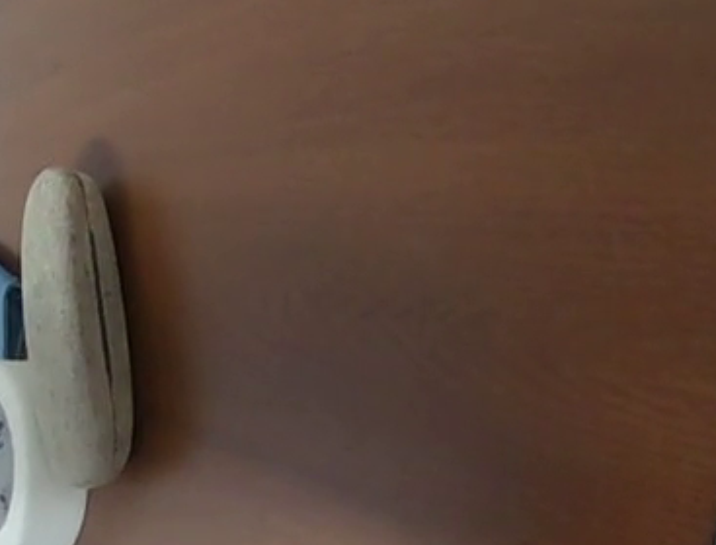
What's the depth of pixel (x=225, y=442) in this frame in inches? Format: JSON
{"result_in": 12.9}
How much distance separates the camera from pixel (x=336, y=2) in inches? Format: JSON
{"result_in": 11.9}
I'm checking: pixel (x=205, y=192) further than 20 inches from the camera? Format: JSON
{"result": false}
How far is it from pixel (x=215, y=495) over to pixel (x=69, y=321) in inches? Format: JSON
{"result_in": 4.2}
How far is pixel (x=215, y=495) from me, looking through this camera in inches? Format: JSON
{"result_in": 12.9}
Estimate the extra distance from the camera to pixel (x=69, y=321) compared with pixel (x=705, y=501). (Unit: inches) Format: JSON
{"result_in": 6.7}
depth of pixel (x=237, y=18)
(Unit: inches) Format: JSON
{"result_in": 13.6}
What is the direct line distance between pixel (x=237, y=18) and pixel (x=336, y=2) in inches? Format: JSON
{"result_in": 2.4}
